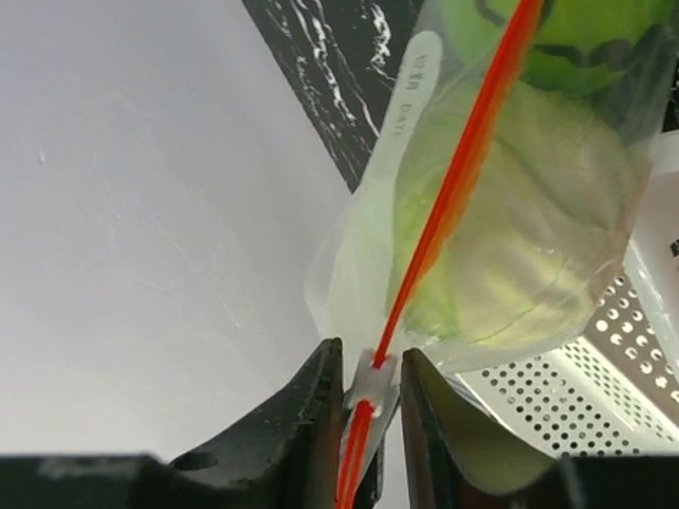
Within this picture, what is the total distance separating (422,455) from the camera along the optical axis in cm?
9.4

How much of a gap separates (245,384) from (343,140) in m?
0.365

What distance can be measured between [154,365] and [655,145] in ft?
2.198

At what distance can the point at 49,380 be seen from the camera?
68.1cm

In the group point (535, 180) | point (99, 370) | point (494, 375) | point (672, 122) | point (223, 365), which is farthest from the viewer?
point (223, 365)

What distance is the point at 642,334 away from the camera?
32.7cm

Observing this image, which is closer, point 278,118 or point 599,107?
point 599,107

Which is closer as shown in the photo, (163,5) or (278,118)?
(163,5)

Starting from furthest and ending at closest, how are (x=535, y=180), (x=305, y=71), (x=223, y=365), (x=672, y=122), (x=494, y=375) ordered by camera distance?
(x=223, y=365)
(x=305, y=71)
(x=494, y=375)
(x=672, y=122)
(x=535, y=180)

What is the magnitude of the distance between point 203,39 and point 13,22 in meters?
0.194

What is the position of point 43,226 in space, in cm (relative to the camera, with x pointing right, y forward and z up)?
(-33.2, 65.4, 3.1)

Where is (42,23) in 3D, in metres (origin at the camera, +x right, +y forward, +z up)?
(-0.314, 0.623, 0.244)

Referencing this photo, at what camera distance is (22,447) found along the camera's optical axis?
0.679 meters

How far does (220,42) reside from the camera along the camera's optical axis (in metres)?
0.699

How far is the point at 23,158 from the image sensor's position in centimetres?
63.5

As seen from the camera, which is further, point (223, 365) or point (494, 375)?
point (223, 365)

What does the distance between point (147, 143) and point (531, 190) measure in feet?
1.980

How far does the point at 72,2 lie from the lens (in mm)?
631

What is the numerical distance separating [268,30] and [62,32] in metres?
0.219

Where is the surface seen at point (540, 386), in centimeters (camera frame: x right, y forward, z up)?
(19.7, 53.6, -12.9)

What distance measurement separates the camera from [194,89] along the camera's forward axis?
2.288 ft

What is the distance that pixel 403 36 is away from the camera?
442 mm

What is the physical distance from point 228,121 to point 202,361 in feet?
1.028
